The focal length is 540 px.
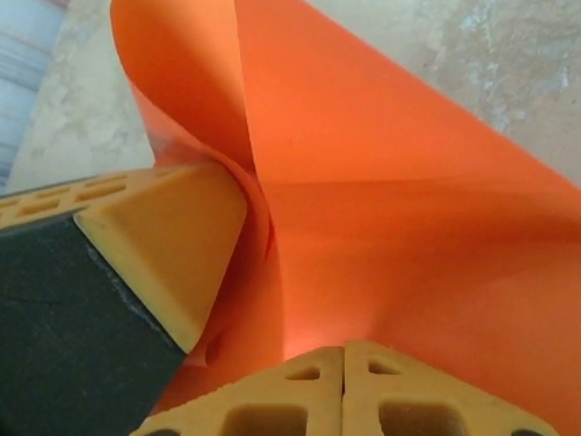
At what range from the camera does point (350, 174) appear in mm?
94

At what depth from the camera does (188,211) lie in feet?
0.383

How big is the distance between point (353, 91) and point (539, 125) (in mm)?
185

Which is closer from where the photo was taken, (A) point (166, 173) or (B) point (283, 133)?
(B) point (283, 133)

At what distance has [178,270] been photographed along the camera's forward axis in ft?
0.366

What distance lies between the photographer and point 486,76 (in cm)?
26.3

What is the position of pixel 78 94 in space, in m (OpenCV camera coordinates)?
(-0.214, -0.126, 0.554)

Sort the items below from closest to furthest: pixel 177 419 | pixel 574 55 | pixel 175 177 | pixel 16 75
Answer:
1. pixel 177 419
2. pixel 175 177
3. pixel 574 55
4. pixel 16 75

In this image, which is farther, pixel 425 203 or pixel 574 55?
pixel 574 55

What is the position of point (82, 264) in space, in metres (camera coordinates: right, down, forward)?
(-0.038, 0.008, 0.102)

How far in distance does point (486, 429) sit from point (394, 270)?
0.037 m

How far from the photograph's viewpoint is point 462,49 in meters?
0.275

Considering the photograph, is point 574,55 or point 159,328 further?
point 574,55

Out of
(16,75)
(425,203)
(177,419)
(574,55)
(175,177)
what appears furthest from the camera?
(16,75)

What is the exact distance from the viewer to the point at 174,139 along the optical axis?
0.425 ft

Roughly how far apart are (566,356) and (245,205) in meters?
0.076

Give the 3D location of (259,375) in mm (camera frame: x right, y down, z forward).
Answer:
(-4, 23, 82)

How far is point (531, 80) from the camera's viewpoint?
9.71 inches

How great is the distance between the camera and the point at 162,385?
112 mm

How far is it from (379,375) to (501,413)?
19 mm

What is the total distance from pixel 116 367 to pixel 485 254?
0.073 metres

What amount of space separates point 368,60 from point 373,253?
0.114ft

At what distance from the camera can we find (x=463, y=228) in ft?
0.304
